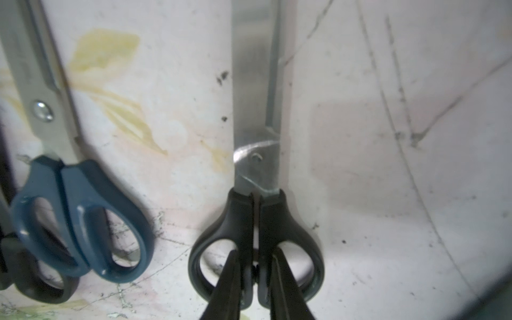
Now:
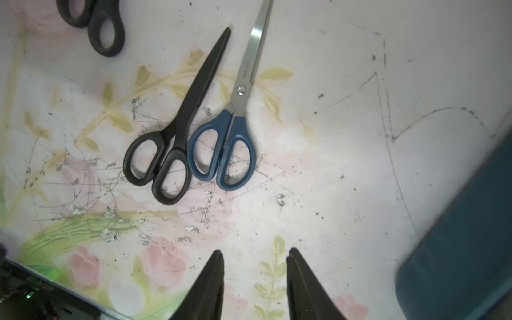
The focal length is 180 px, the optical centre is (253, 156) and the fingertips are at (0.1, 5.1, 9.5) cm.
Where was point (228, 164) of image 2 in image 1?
[114, 238]
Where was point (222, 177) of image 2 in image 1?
[109, 263]
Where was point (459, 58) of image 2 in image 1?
out of view
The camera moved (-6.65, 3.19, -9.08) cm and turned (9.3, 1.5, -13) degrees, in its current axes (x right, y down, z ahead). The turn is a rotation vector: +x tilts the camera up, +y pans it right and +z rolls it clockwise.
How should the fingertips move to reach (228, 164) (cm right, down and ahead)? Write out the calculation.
Match in image 1: (114, 238)
Lens distortion: small
Corrected for the turn = (114, 238) rotated by (-9.3, -1.5, 13) degrees = (75, 240)
Disparity in x = 75 - 228 = -153 px
Pixels from centre = 75 - 253 = -178 px
Depth = (focal length · move right - pixels from centre · move ahead) / disparity = (180 · (-6.65) - (-178) · (-9.08)) / (-153) = (-1197 - 1616.24) / (-153) = -2813.24 / (-153) = 18.4 cm
Right of the camera = (x - centre x) · depth / focal length = (228 - 253) · 18.4 / 180 = -2.6 cm
Down from the camera = (y - centre y) · depth / focal length = (164 - 156) · 18.4 / 180 = 0.8 cm
From the fingertips = (right, down, depth) - fingertips = (-2.6, 0.8, 18.4) - (0.1, 5.1, 9.5) = (-2.7, -4.3, 8.9) cm
Between the fingers? no
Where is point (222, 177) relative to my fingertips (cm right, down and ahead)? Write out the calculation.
Match in image 1: (109, 263)
Lens distortion: small
Corrected for the turn = (109, 263) rotated by (-9.3, -1.5, 13) degrees = (58, 268)
Disparity in x = 58 - 222 = -164 px
Pixels from centre = 58 - 253 = -195 px
Depth = (focal length · move right - pixels from centre · move ahead) / disparity = (180 · (-6.65) - (-195) · (-9.08)) / (-164) = (-1197 - 1770.6) / (-164) = -2967.6 / (-164) = 18.1 cm
Right of the camera ≈ -3.1 cm
Down from the camera ≈ 1.9 cm
From the fingertips = (right, down, depth) - fingertips = (-3.1, 1.9, 18.1) - (0.1, 5.1, 9.5) = (-3.2, -3.2, 8.6) cm
Between the fingers? no
